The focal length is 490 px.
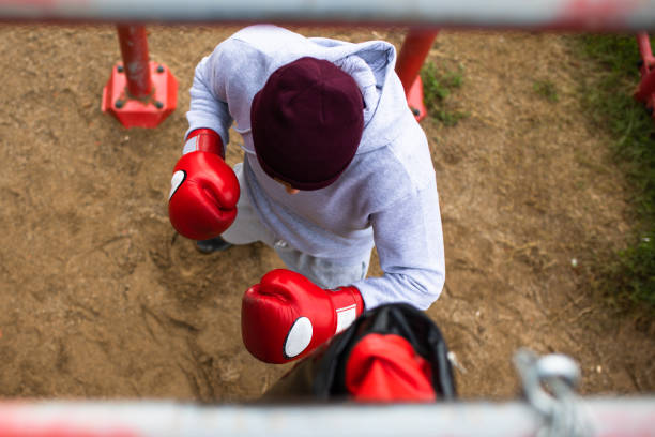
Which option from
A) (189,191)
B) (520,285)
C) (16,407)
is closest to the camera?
(16,407)

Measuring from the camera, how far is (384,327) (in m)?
0.75

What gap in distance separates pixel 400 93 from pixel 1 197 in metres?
1.96

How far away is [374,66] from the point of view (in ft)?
4.11

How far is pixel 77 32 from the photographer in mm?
2662

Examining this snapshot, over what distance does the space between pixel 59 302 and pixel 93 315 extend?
16 centimetres

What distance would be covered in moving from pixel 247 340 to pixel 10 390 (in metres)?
1.22

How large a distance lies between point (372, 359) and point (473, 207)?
77.5 inches

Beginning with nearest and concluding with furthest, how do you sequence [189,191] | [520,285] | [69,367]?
[189,191]
[69,367]
[520,285]

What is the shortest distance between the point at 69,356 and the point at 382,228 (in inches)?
58.8

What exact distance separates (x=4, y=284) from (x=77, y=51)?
50.2 inches

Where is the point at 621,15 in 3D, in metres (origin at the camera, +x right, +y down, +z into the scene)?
(0.24, -0.16, 0.40)

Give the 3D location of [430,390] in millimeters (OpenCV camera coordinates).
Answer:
(134, 222, 637)

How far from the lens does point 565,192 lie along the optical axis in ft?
8.54

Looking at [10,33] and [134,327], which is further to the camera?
[10,33]

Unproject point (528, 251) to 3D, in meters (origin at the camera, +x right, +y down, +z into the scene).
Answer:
(0.99, 0.16, 2.44)

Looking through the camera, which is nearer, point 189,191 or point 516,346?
point 189,191

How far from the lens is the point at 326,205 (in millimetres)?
1387

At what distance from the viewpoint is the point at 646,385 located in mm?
2258

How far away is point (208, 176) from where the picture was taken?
4.91 ft

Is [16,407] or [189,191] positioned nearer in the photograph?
[16,407]

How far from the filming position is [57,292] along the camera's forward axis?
6.93 ft

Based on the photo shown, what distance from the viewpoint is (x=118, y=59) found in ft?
8.63
